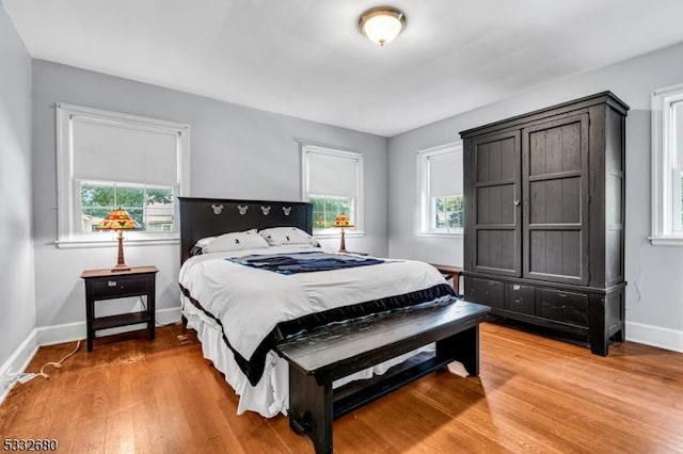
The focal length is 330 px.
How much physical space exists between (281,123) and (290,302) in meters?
3.21

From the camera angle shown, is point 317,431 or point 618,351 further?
point 618,351

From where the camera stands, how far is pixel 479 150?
3.58 metres

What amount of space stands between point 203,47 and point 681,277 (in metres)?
4.42

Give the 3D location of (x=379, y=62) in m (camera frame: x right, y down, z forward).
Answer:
(0.35, -1.51, 3.06)

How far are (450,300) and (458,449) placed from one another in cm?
114

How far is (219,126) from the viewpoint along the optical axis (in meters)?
3.96

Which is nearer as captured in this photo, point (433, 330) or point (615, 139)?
point (433, 330)

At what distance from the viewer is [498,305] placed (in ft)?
11.2

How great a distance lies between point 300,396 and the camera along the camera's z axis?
1699mm

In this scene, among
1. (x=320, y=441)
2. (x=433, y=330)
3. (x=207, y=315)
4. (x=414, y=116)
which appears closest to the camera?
(x=320, y=441)

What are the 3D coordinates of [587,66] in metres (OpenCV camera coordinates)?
(2.33, -1.52, 3.16)

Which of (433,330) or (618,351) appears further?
(618,351)

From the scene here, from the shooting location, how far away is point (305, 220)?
14.8 ft

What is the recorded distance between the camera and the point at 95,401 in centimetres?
207

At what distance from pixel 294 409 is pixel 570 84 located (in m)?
3.90

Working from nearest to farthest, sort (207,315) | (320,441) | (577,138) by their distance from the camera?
(320,441) < (207,315) < (577,138)

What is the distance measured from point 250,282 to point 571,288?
8.82 feet

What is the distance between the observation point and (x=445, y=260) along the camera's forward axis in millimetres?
4711

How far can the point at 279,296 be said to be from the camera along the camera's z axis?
1.83 metres

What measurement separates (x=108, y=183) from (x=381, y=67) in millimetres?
2923

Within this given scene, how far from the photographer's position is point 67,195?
3131mm

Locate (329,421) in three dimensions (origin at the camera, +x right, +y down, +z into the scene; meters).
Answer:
(-0.06, 0.90, 1.54)
